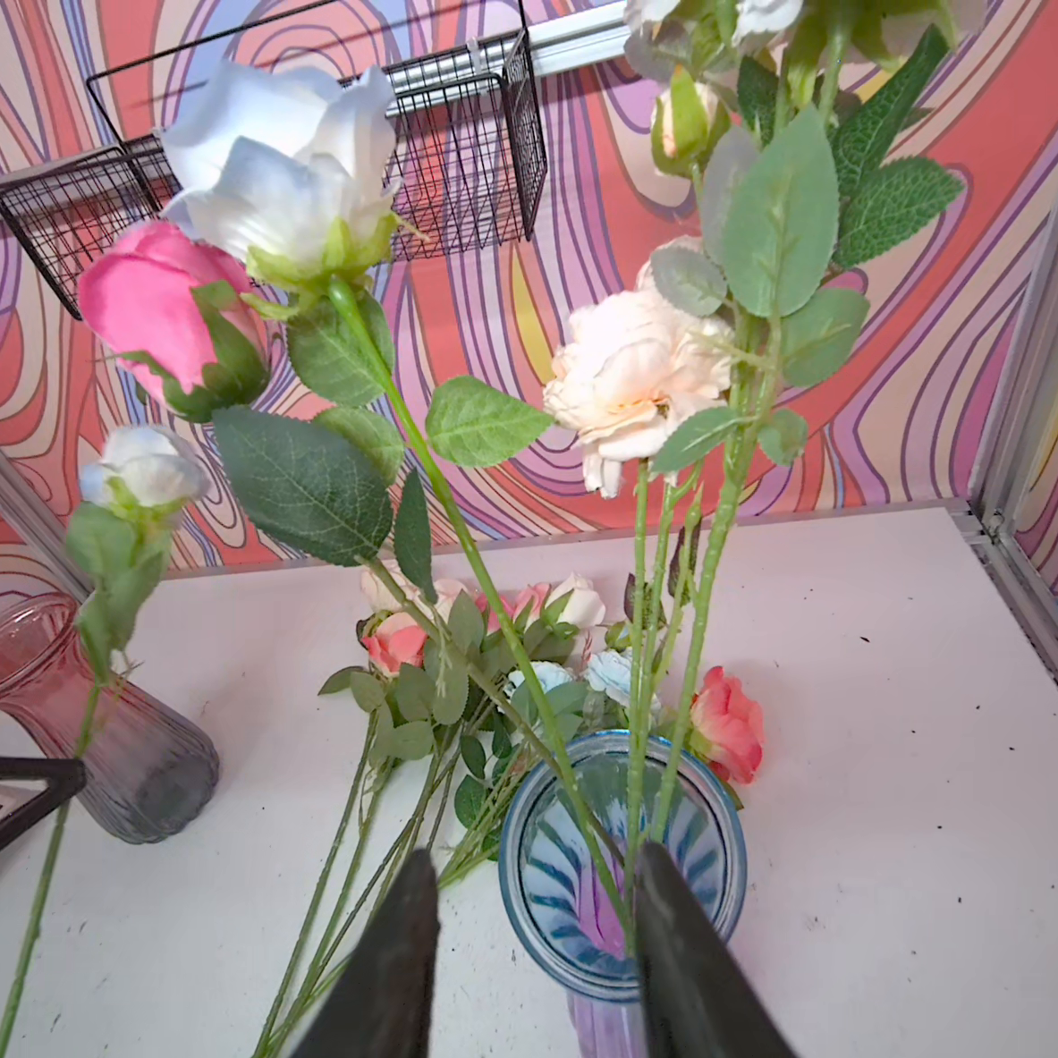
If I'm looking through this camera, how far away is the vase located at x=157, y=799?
It's roughly 52.7 centimetres from the lens.
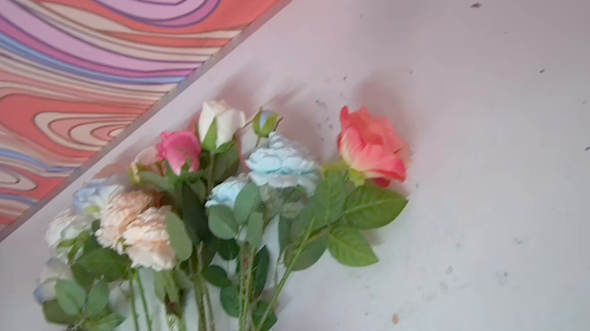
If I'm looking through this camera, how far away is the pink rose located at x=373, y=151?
It's roughly 30.1 centimetres from the lens.
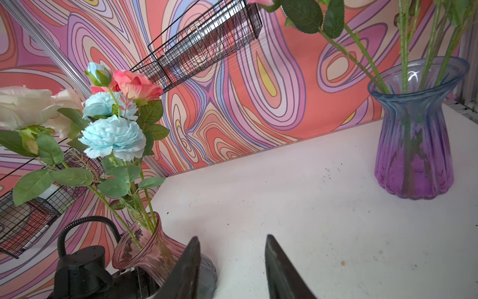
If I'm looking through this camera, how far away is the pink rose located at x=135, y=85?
It's roughly 30.3 centimetres from the lens.
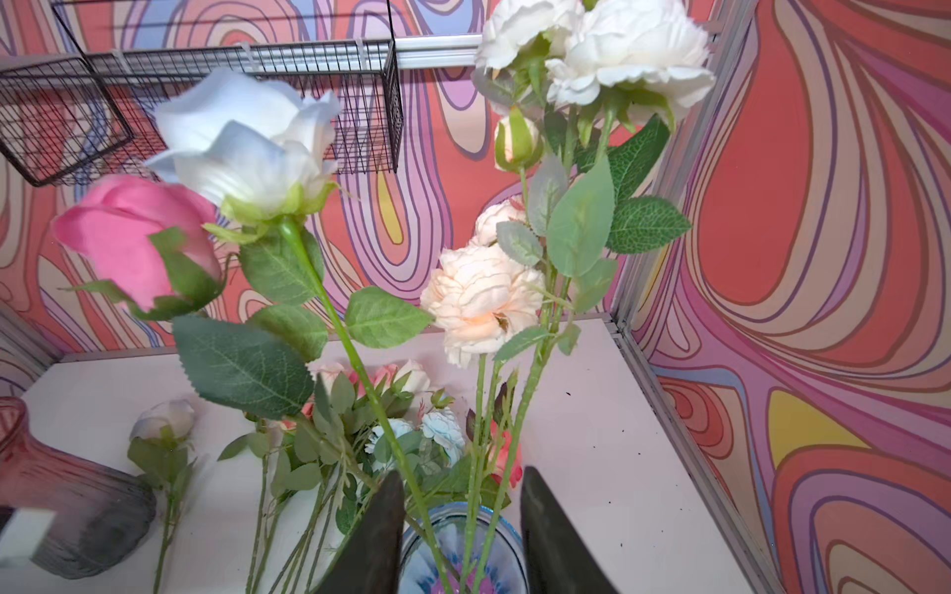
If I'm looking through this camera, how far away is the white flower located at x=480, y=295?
It's roughly 17.0 centimetres from the lens.
